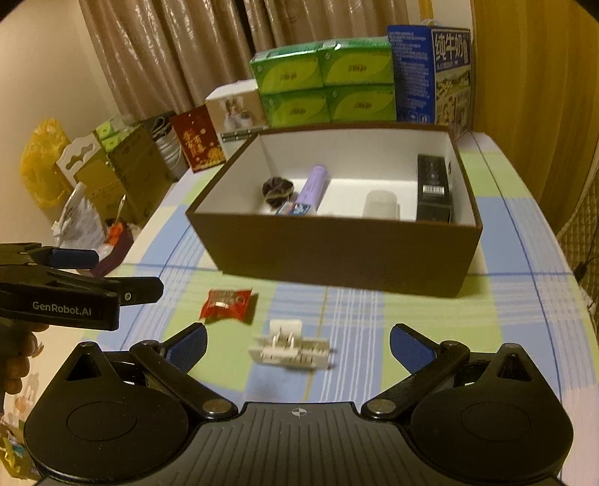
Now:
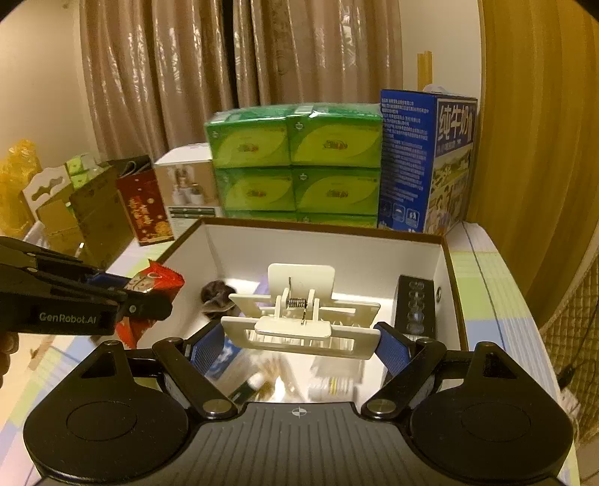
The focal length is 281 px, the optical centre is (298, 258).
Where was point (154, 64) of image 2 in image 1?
[167, 28]
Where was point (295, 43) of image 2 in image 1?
out of view
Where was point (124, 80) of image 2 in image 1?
[138, 47]
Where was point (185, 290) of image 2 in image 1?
[250, 186]
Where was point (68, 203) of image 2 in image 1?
[107, 161]
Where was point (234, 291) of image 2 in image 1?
[290, 183]
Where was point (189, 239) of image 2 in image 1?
[250, 146]
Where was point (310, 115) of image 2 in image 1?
[335, 47]
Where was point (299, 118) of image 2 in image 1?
[326, 50]
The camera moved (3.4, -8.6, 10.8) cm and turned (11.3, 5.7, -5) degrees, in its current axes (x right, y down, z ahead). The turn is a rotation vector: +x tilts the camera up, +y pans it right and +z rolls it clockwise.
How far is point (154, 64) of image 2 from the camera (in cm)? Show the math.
In image 1: (167, 28)
Lens distortion: too large to triangulate
Depth ≈ 108.4 cm
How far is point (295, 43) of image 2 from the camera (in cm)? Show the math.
In image 1: out of view, so can't triangulate
Depth ≈ 99.1 cm
